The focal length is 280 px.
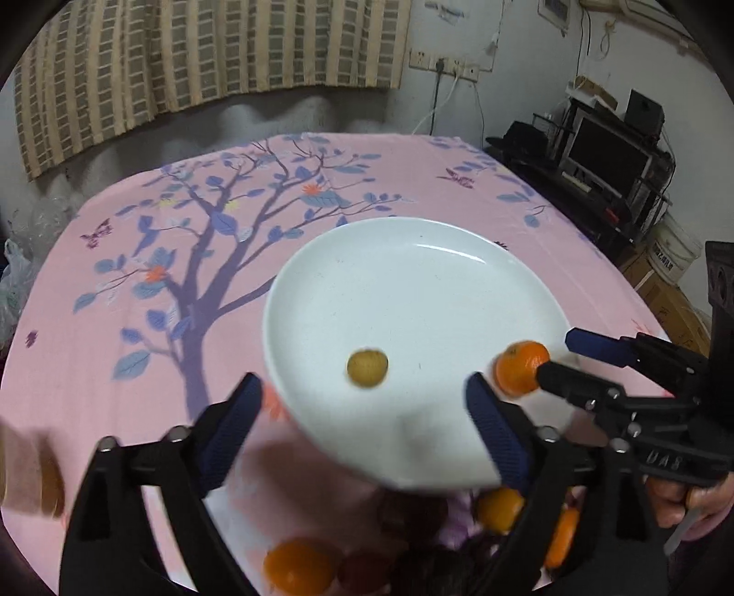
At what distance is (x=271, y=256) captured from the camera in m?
0.278

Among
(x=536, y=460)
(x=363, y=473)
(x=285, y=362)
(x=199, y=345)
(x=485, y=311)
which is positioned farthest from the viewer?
(x=485, y=311)

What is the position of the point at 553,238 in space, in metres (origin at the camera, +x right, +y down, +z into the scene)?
(0.283, -0.094, 0.341)

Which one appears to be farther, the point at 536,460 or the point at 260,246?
the point at 260,246

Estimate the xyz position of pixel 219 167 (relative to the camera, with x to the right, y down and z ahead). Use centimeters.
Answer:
(-24.9, -23.4, 40.6)

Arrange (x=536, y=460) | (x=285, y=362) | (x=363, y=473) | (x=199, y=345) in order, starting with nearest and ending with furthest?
(x=536, y=460) < (x=363, y=473) < (x=285, y=362) < (x=199, y=345)

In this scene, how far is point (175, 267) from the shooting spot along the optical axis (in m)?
0.253

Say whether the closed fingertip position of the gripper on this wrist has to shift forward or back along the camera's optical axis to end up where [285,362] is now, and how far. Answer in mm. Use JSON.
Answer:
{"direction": "forward", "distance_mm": 45}

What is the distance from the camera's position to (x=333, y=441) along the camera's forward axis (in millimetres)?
140

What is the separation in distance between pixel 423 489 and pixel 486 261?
0.232 m

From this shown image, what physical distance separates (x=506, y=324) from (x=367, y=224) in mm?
166

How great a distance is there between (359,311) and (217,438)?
17.3 centimetres

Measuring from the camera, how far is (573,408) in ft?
0.494

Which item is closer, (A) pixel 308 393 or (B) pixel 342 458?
(B) pixel 342 458

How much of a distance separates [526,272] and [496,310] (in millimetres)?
55

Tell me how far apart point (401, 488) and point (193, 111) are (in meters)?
1.059

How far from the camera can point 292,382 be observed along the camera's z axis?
0.545 ft

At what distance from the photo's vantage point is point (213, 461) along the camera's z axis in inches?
2.56

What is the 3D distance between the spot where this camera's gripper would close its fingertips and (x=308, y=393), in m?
0.056

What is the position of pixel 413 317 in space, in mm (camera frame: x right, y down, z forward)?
(43, 13, 236)

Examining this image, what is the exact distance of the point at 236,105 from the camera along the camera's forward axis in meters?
0.696

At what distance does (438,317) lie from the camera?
0.783 feet

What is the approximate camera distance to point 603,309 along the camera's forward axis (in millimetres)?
260

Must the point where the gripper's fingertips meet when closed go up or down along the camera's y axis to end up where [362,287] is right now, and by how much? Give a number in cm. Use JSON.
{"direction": "up", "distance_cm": 4.7}

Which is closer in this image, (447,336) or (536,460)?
(536,460)

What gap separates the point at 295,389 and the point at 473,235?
0.234 metres

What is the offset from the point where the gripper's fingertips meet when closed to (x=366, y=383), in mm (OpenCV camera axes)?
(3, 20, 52)
